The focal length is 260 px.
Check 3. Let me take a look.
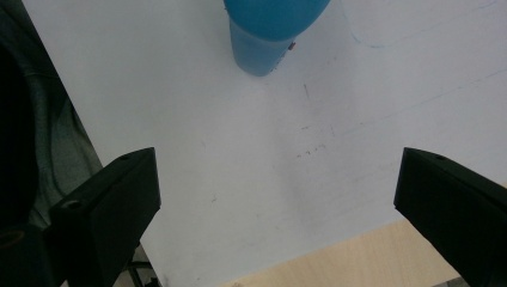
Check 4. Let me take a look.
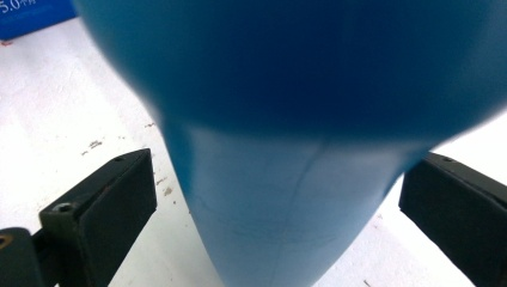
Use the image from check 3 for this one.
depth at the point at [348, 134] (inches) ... 11.3
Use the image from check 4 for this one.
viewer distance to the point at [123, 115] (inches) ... 8.5
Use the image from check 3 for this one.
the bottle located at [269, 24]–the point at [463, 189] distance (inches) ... 3.8
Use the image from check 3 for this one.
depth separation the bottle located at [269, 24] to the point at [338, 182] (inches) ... 7.0
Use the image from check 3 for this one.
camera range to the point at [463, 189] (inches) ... 2.7
